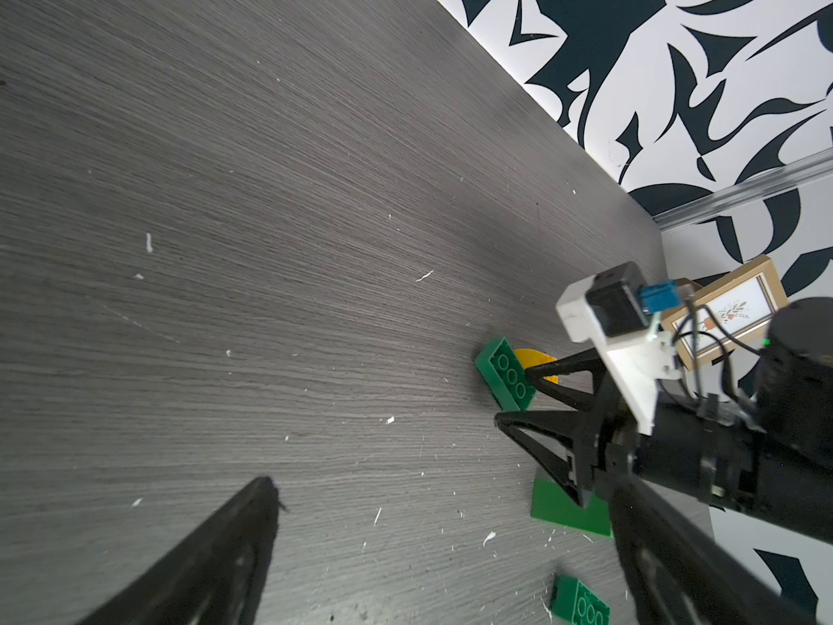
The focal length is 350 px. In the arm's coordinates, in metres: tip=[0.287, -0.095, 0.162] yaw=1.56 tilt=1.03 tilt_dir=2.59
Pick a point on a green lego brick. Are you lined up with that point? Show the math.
Green lego brick: pixel (500, 367)
Going straight down, the gripper lands at: (272, 469)
Gap right in the picture ≈ 0.177 m
Gap up in the picture ≈ 0.071 m
Picture right, in the arm's axes = (cos(yaw), sin(yaw)) = (cos(1.56), sin(1.56)) = (0.011, 1.000)
Picture up, in the arm's axes = (-sin(yaw), cos(yaw)) = (-1.000, 0.011)
Move = gap right * picture right + gap up * picture up = 0.177 * (0.011, 1.000) + 0.071 * (-1.000, 0.011) = (-0.069, 0.178) m
New position = tip + move = (0.287, -0.095) + (-0.069, 0.178) = (0.218, 0.083) m
Length of the move = sqrt((-0.069)^2 + 0.178^2) = 0.191 m
Lined up (within 0.02 m)? 0.191 >= 0.02, so no
